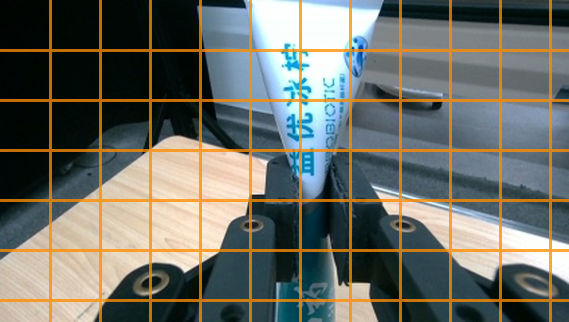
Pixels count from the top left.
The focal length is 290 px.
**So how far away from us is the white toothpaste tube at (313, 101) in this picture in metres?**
It's roughly 0.08 m from the lens.

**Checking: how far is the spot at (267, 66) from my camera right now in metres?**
Roughly 0.08 m from the viewpoint.

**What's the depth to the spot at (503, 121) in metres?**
Its depth is about 1.55 m.

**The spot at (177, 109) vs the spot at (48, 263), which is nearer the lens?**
Going with the spot at (48, 263).

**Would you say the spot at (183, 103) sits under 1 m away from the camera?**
nope

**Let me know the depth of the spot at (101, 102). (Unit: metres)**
It's roughly 1.28 m from the lens.

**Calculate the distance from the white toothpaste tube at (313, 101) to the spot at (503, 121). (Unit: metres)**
They're about 1.88 m apart.

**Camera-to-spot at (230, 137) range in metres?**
Somewhere near 1.45 m.

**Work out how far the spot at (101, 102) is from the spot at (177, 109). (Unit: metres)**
They're about 0.32 m apart.

